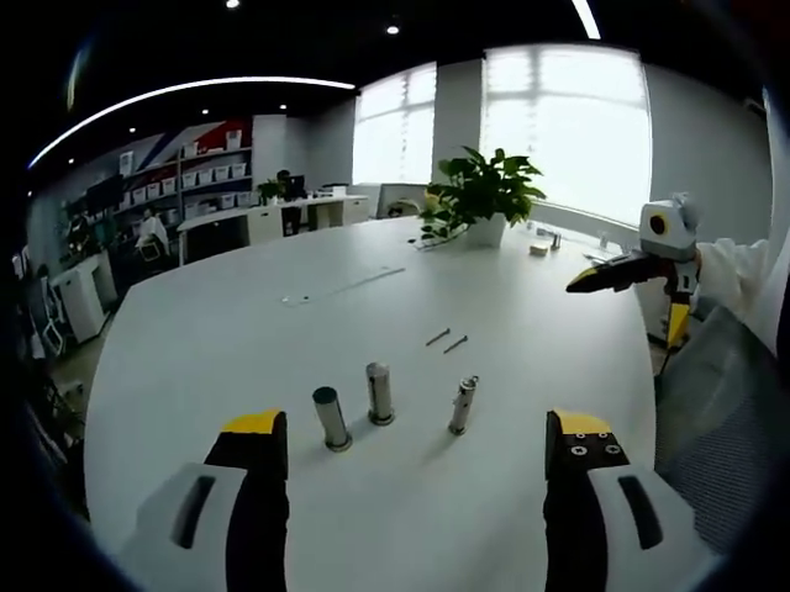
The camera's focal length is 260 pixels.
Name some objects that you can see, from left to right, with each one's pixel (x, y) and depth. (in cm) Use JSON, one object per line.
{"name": "white storage bin", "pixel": [233, 138], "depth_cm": 334.6}
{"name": "white storage bin", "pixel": [238, 170], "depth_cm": 366.2}
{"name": "metal cylinder", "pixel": [337, 437], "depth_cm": 19.4}
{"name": "metal cylinder", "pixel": [382, 412], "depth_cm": 22.6}
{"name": "white desk", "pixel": [416, 389], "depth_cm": 27.9}
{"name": "metal cylinder", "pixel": [457, 426], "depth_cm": 21.8}
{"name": "green potted plant", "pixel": [480, 195], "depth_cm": 79.9}

